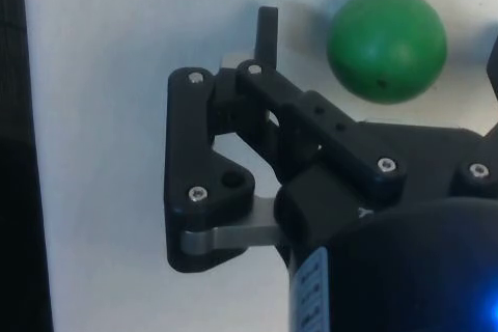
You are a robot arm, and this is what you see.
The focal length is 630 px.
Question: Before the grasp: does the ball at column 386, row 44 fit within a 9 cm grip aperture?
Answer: Yes

